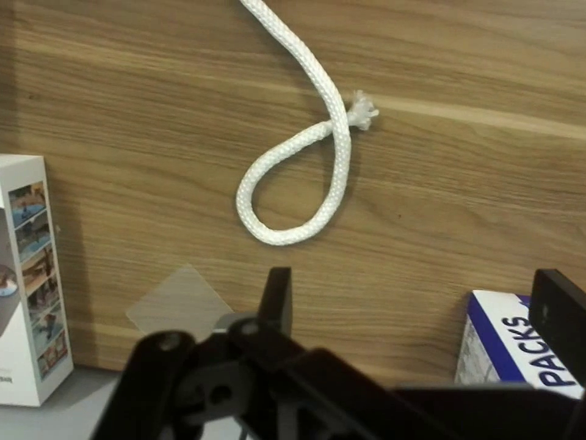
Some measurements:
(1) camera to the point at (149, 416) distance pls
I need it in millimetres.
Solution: 87 mm
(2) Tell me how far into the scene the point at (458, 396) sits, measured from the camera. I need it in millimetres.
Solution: 90 mm
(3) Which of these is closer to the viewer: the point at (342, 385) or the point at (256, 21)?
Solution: The point at (342, 385)
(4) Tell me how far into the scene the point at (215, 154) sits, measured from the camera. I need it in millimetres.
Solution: 419 mm
